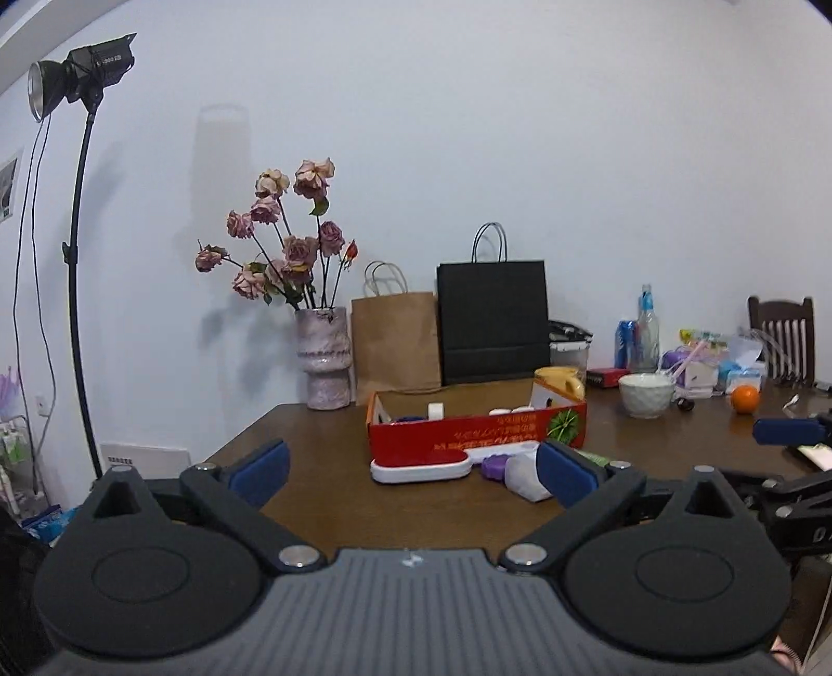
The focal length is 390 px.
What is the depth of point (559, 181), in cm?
95.0
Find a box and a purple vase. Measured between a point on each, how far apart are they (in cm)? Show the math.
Box: at (417, 442), depth ≈ 53.0 cm
Purple vase: at (325, 353), depth ≈ 87.6 cm
Gap in the image plane ≈ 23.8 cm
Depth gap = 87.6 − 53.0 = 34.6 cm
Distance = √(gap in the image plane² + depth gap²) = √(23.8² + 34.6²) = 42.0 cm
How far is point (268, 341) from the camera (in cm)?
100.1
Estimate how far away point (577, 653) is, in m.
0.036
